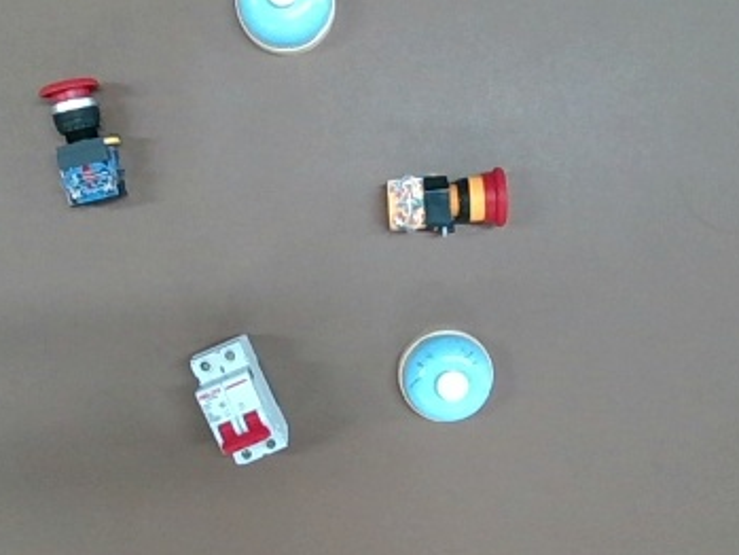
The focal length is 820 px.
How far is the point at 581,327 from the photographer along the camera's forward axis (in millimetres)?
570

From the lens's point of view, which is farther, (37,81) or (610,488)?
(610,488)

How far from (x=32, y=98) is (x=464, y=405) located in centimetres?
35.1

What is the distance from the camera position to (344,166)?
1.821 ft

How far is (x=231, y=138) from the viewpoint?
55.1 cm

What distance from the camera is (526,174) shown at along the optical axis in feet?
1.84

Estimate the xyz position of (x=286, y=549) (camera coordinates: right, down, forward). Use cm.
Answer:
(-6.0, 19.7, 57.7)

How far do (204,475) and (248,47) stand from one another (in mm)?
294

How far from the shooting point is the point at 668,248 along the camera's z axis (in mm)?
567

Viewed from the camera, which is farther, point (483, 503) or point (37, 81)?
point (483, 503)

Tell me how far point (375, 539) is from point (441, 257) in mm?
207

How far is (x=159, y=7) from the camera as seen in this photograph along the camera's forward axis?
54.2cm

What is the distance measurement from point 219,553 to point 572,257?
326 millimetres

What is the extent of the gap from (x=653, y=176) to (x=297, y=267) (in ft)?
0.81

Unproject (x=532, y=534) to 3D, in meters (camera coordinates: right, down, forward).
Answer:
(0.117, 0.185, 0.582)

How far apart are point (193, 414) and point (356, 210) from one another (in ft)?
0.59

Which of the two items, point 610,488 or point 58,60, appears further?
point 610,488

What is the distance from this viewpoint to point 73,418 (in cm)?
56.3

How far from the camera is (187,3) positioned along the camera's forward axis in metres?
0.54

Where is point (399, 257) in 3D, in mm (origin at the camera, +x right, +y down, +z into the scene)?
(19, -13, 562)

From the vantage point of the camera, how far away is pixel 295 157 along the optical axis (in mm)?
554
